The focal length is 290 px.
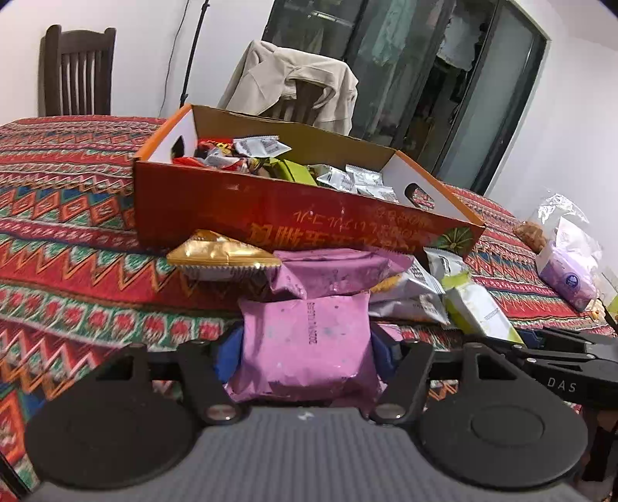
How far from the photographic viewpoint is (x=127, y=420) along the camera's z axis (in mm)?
48

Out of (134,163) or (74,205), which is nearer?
(134,163)

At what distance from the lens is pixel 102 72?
2.083 ft

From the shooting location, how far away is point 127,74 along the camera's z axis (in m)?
0.853

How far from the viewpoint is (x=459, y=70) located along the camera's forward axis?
7.541 ft

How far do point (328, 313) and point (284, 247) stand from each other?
94mm

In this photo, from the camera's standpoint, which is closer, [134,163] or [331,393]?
[331,393]

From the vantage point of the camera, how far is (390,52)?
6.258 ft

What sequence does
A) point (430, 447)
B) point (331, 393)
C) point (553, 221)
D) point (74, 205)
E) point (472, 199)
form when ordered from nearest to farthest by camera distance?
point (430, 447) < point (331, 393) < point (74, 205) < point (553, 221) < point (472, 199)

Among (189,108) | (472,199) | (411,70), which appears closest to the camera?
(189,108)

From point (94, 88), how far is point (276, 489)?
109.5 cm

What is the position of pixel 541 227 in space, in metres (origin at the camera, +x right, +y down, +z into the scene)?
(0.544, -0.070, 0.502)

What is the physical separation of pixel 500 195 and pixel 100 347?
9.794ft

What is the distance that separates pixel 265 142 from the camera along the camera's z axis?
1.060 ft

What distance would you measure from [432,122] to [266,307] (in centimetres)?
385.5

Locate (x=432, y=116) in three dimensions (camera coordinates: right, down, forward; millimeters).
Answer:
(1642, -1844, 3183)

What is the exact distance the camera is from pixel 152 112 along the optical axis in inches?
49.40

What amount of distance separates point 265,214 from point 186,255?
0.068 m

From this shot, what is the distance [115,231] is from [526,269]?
0.590 meters

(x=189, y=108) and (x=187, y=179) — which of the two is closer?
(x=187, y=179)

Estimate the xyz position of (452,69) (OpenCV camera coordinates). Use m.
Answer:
(1.613, -2.078, 2.383)

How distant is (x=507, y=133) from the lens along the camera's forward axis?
2.018 m

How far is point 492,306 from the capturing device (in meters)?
0.211
